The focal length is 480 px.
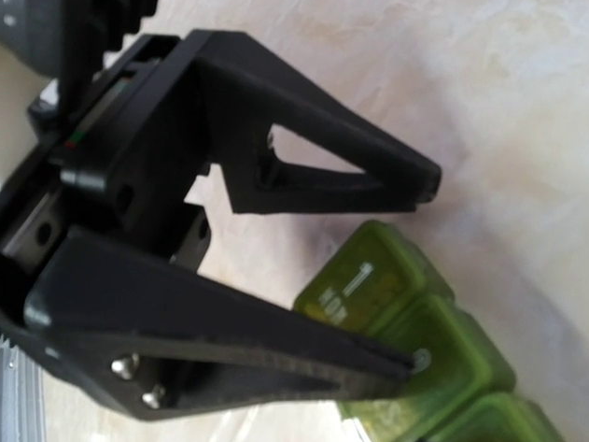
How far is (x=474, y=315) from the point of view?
0.13 m

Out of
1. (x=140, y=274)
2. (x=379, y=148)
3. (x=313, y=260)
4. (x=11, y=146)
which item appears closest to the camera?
(x=140, y=274)

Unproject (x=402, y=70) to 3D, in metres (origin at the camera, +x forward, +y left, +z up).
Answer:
(0.180, -0.043, 0.059)

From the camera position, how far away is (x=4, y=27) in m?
0.07

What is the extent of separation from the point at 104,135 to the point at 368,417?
96mm

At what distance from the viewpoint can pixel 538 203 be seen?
12.3 cm

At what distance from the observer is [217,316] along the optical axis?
91 mm

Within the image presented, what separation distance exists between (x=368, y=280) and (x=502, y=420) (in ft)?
0.17

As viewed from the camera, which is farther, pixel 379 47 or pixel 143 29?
pixel 143 29

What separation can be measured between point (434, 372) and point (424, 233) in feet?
0.18

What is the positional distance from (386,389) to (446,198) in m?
0.07

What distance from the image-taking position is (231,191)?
0.18m

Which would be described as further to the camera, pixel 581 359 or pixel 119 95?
pixel 119 95

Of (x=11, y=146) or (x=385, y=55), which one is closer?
(x=11, y=146)

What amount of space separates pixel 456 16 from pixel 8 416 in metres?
0.55

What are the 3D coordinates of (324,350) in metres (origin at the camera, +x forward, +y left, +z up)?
(0.095, -0.006, -0.026)

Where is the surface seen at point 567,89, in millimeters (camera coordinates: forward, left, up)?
(125, -80, 38)

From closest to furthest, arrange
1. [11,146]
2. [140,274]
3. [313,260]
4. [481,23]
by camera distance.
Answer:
[140,274]
[11,146]
[481,23]
[313,260]

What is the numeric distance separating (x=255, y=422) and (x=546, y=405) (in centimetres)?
11.1

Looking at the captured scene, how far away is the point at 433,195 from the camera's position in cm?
14.4

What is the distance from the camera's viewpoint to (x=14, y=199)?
0.340ft

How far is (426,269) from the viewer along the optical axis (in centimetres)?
12.3

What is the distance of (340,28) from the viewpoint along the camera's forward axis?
22.1 cm
